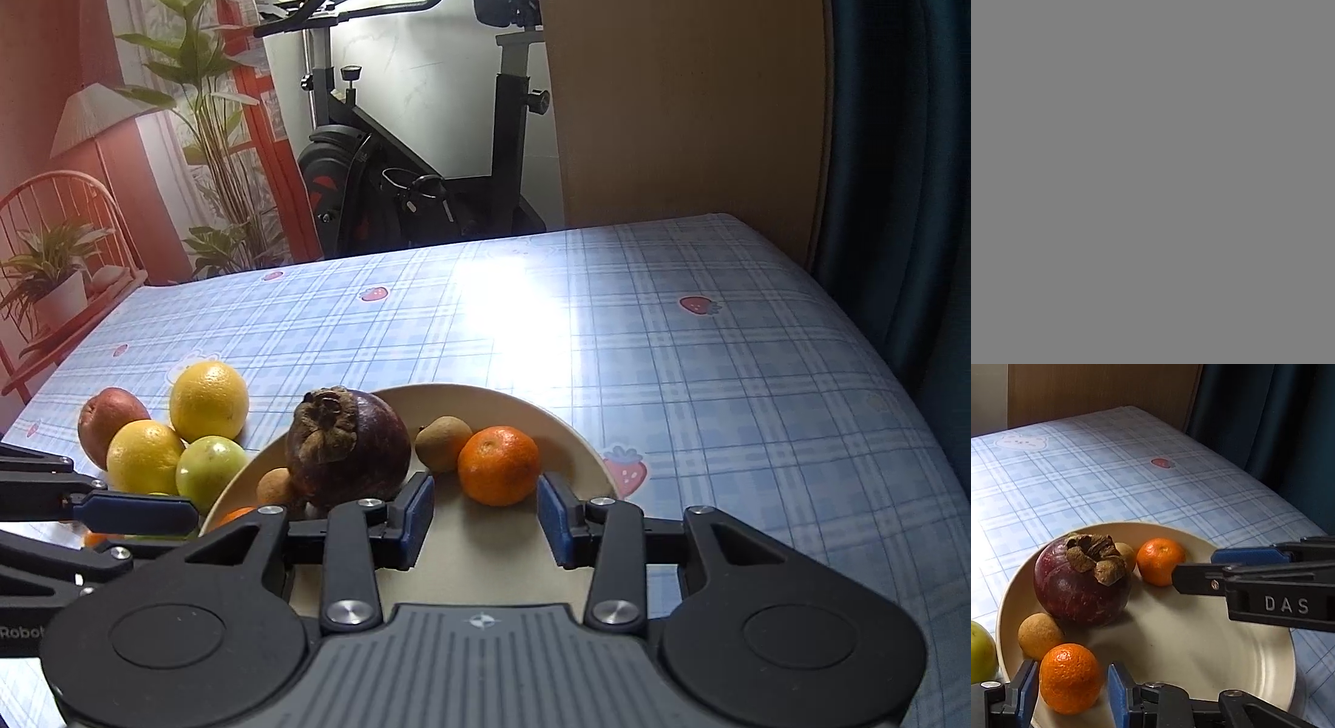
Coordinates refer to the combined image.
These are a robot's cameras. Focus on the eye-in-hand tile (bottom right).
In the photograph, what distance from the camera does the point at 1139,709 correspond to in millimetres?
101

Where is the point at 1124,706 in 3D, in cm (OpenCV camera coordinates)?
(-0.7, 4.9, 10.5)

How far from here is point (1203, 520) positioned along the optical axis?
0.377 metres

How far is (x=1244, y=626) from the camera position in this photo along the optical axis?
264 mm

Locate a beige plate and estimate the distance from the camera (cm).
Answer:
(1200,661), 23.7 cm

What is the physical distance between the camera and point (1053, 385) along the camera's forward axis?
1.805 feet

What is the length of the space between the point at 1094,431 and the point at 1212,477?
0.174m

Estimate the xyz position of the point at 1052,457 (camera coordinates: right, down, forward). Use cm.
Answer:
(-11.3, -10.5, 40.6)

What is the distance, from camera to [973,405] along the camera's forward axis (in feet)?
3.657

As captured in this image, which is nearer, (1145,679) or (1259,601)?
(1259,601)

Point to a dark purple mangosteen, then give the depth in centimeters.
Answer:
(1081, 580), 20.2 centimeters

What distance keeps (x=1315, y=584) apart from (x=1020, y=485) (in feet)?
0.993

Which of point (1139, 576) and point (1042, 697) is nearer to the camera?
point (1042, 697)

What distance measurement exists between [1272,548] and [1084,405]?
47.2 cm

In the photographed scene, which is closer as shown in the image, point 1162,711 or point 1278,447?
point 1162,711

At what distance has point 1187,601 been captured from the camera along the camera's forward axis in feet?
0.900

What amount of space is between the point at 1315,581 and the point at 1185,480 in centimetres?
31.0

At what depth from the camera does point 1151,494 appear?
38.9cm

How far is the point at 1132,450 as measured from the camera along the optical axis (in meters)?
0.462
